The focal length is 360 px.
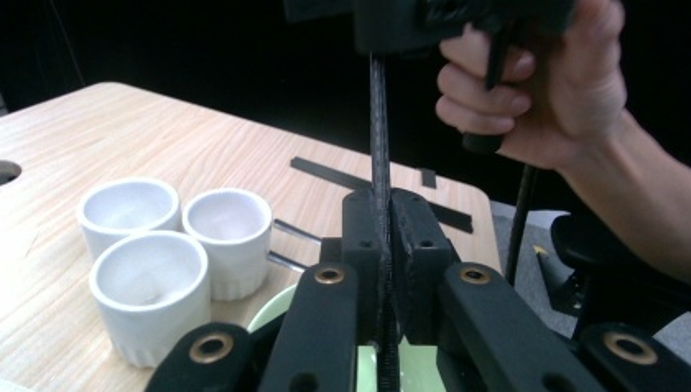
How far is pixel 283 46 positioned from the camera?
1034mm

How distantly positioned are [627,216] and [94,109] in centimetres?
60.0

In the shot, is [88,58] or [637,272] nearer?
[637,272]

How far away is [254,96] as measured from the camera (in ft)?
3.775

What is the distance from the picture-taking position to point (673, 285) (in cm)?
34.7

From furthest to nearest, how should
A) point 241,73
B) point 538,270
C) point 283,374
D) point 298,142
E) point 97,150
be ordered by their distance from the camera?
point 538,270, point 241,73, point 298,142, point 97,150, point 283,374

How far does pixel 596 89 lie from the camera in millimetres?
182

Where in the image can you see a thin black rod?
(380, 122)

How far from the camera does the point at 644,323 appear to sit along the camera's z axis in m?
0.411

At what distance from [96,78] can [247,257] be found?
1395mm

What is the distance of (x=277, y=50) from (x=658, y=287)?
1.007 metres

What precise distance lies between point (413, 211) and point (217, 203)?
228mm

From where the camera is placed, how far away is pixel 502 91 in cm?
18.8

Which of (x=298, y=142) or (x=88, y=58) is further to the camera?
(x=88, y=58)

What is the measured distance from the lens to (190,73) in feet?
3.832

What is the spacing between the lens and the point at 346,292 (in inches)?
2.58

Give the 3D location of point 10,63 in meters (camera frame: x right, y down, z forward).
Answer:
(-1.067, -0.422, 1.139)

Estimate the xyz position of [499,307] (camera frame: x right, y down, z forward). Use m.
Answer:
(0.026, 0.019, 0.060)
